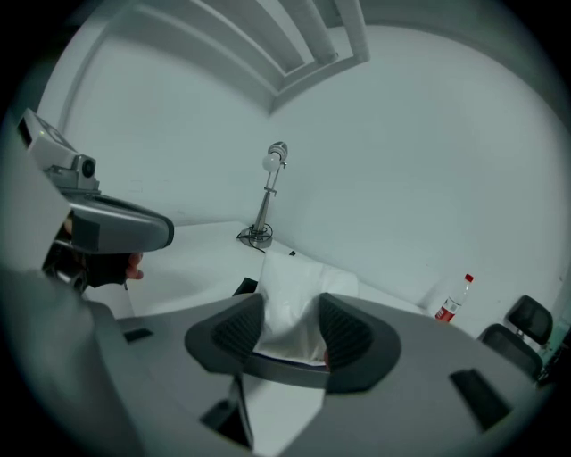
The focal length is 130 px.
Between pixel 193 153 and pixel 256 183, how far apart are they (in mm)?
378

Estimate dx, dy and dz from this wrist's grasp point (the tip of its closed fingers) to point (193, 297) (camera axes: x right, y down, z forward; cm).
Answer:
(-20.8, 10.7, 14.2)

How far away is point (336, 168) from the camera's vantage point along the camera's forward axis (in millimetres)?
538

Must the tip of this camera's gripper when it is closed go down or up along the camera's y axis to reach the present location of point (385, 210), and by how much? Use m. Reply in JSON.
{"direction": "up", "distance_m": 0.119}

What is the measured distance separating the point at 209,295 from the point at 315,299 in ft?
0.930

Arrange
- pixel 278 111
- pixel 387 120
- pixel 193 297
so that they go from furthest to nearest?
1. pixel 278 111
2. pixel 387 120
3. pixel 193 297

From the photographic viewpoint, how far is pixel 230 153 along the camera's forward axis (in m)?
0.628

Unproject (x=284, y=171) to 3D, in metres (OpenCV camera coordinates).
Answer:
(-0.020, -0.289, 0.672)

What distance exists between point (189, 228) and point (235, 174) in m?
0.377

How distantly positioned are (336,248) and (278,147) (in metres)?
0.455

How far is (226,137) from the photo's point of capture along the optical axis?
1.862 ft

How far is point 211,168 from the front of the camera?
22.85 inches

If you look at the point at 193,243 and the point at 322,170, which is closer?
the point at 193,243

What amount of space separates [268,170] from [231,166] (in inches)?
17.61

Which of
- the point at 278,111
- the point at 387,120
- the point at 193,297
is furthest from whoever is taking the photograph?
the point at 278,111

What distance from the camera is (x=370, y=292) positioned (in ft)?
1.470

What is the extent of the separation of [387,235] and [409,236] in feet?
0.282

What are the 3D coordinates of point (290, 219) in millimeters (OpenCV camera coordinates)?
(12, -41, 675)

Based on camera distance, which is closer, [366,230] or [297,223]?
[366,230]

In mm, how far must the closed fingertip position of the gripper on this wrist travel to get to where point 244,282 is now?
149

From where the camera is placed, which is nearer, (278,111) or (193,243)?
(193,243)

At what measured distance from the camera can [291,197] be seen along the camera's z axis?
664 millimetres

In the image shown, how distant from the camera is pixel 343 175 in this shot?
0.526 metres

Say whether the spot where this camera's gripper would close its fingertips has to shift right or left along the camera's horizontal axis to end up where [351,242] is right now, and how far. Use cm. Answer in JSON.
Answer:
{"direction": "right", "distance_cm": 27.2}

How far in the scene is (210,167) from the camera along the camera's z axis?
0.573 metres

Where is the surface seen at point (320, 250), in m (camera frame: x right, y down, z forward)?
(0.151, 0.107, 0.606)

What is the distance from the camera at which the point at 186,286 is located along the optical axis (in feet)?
0.881
